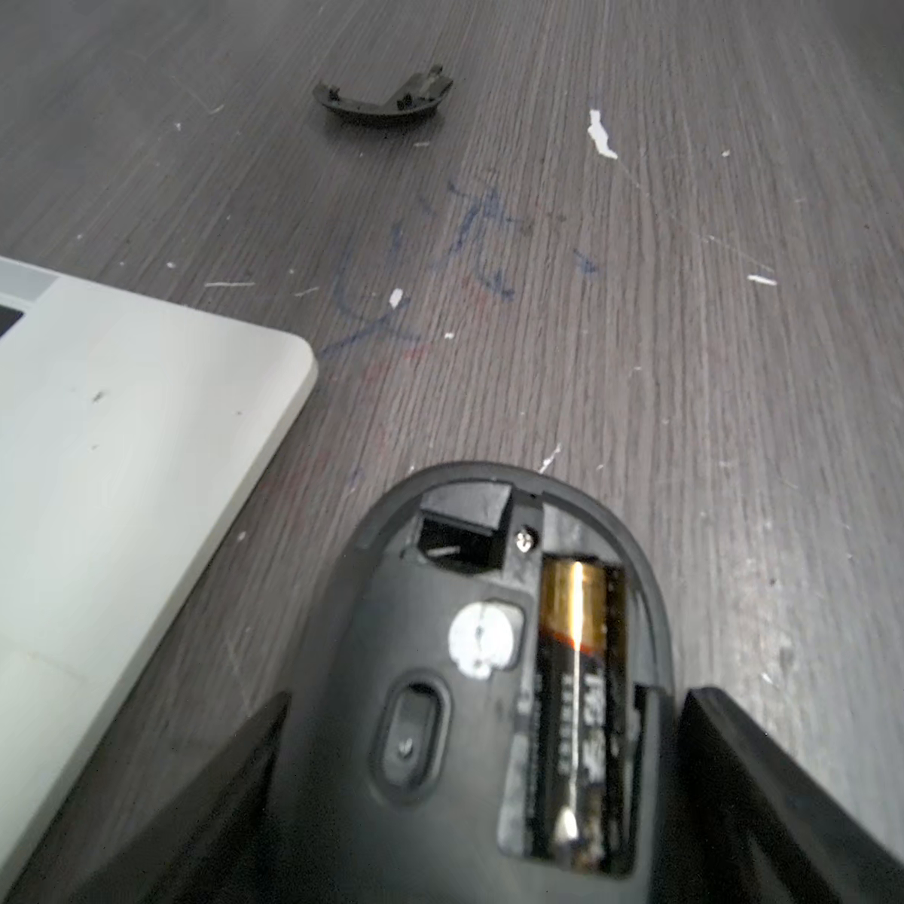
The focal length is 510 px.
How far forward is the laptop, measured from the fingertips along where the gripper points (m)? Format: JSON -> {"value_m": 0.052}
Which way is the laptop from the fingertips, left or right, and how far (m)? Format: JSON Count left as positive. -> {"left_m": 0.119}
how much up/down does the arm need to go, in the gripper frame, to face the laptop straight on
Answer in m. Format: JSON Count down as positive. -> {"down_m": -0.031}
